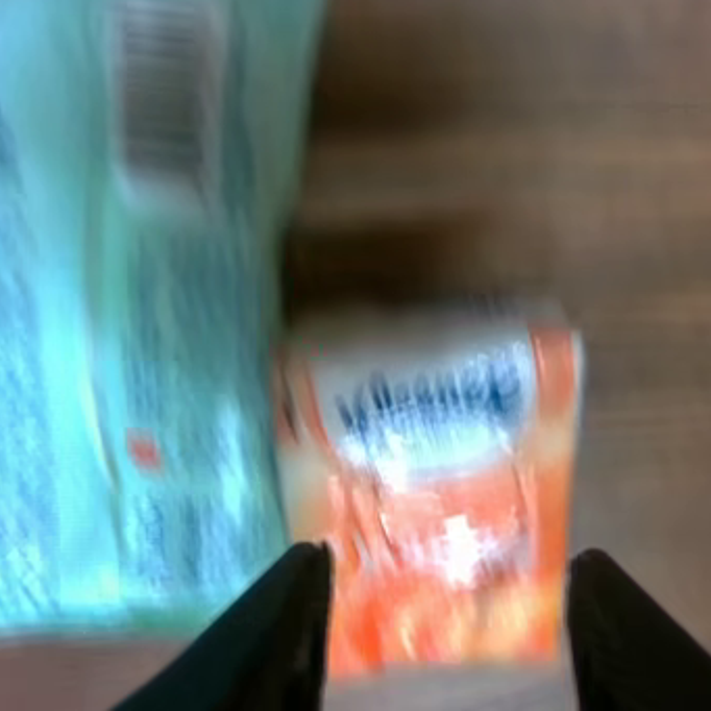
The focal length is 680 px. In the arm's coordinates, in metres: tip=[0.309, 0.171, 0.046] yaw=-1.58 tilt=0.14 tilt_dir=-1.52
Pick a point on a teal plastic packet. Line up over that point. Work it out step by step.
Teal plastic packet: pixel (51, 105)
Where the gripper would land: (440, 508)
Error right in the image ~ -0.053 m
Error up in the image ~ 0.062 m
Image right, in the arm's axes = (cos(yaw), sin(yaw)) = (cos(-1.58), sin(-1.58)) = (-0.009, -1.000)
Image up, in the arm's axes = (-sin(yaw), cos(yaw)) = (1.000, -0.009)
Move = error right * image right + error up * image up = -0.053 * (-0.009, -1.000) + 0.062 * (1.000, -0.009) = (0.062, 0.052) m
Goal = tip + move = (0.309, 0.171) + (0.062, 0.052) = (0.371, 0.223) m
Length of the move = sqrt(0.062**2 + 0.052**2) = 0.081 m
Lined up before the move (within 0.02 m)? 0.081 >= 0.02, so no
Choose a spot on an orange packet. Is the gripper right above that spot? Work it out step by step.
Orange packet: pixel (430, 399)
Where the gripper would land: (440, 508)
Error right in the image ~ -0.001 m
Error up in the image ~ 0.019 m
Image right, in the arm's axes = (cos(yaw), sin(yaw)) = (cos(-1.58), sin(-1.58)) = (-0.009, -1.000)
Image up, in the arm's axes = (-sin(yaw), cos(yaw)) = (1.000, -0.009)
Move = error right * image right + error up * image up = -0.001 * (-0.009, -1.000) + 0.019 * (1.000, -0.009) = (0.019, 0.001) m
Goal = tip + move = (0.309, 0.171) + (0.019, 0.001) = (0.328, 0.172) m
Length of the move = sqrt(0.019**2 + 0.001**2) = 0.019 m
Lined up (within 0.02 m)? 0.019 < 0.02, so yes
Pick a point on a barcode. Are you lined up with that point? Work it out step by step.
Barcode: pixel (165, 21)
Where the gripper would land: (440, 508)
Error right in the image ~ -0.036 m
Error up in the image ~ 0.072 m
Image right, in the arm's axes = (cos(yaw), sin(yaw)) = (cos(-1.58), sin(-1.58)) = (-0.009, -1.000)
Image up, in the arm's axes = (-sin(yaw), cos(yaw)) = (1.000, -0.009)
Move = error right * image right + error up * image up = -0.036 * (-0.009, -1.000) + 0.072 * (1.000, -0.009) = (0.072, 0.035) m
Goal = tip + move = (0.309, 0.171) + (0.072, 0.035) = (0.381, 0.206) m
Length of the move = sqrt(0.072**2 + 0.035**2) = 0.080 m
Lined up (within 0.02 m)? 0.080 >= 0.02, so no
